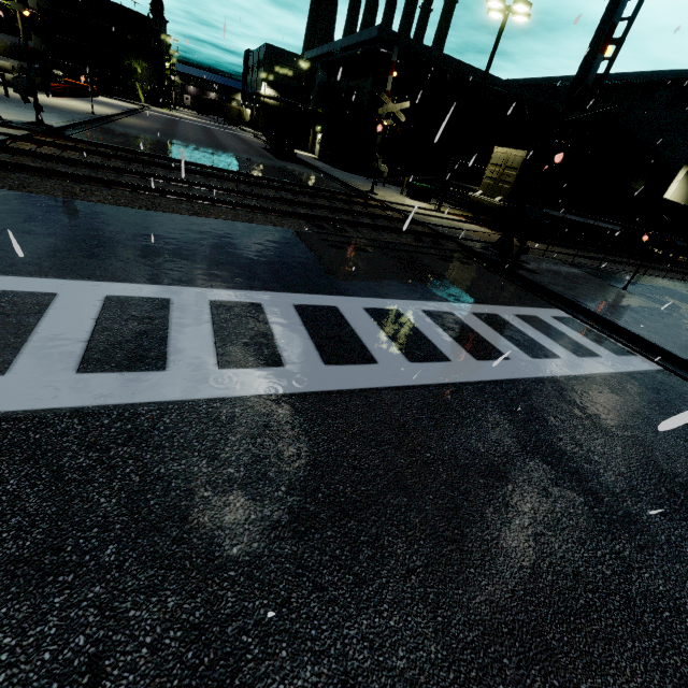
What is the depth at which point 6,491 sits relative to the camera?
2477 millimetres

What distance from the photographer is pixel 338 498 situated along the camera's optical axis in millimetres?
3045

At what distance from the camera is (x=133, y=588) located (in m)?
2.17

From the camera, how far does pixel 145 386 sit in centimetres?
366

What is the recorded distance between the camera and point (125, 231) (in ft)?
24.0

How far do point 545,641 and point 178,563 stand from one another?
8.64ft

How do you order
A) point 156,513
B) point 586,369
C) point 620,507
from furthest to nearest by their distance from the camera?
1. point 586,369
2. point 620,507
3. point 156,513

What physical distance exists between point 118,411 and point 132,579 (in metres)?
1.62

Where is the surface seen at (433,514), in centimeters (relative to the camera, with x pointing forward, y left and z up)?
(313, -82, -155)

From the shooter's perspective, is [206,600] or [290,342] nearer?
[206,600]

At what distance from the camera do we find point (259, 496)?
9.49 feet

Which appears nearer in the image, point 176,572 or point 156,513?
point 176,572

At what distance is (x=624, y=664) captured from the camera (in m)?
2.44

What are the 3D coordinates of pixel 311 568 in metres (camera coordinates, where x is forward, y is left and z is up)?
(2.51, 0.24, -1.63)

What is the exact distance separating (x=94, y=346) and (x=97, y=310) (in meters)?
0.91

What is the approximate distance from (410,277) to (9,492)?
838 centimetres

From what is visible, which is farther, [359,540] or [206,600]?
[359,540]

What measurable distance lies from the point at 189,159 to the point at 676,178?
1772 inches

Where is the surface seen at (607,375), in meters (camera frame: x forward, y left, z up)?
(6.66, -5.11, -0.61)

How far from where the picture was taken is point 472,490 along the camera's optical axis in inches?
136

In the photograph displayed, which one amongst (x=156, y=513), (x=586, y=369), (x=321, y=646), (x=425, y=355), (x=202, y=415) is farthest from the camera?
(x=586, y=369)

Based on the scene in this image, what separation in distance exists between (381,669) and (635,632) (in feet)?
6.88

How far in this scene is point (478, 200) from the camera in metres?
21.0
